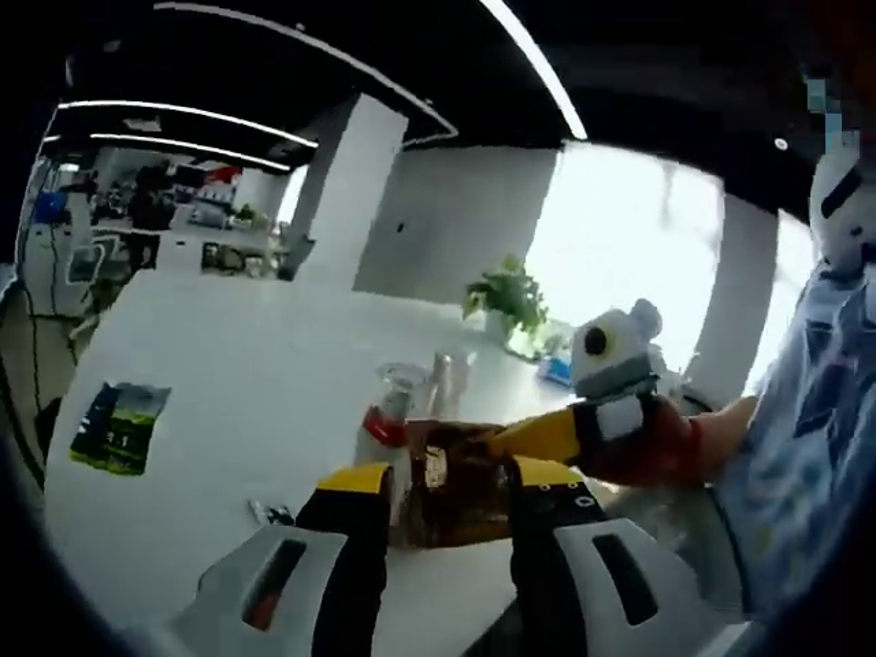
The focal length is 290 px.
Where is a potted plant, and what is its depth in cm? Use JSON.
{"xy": [507, 293], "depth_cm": 122.6}
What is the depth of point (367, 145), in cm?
260.4
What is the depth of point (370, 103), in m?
2.398
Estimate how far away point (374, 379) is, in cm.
53.5
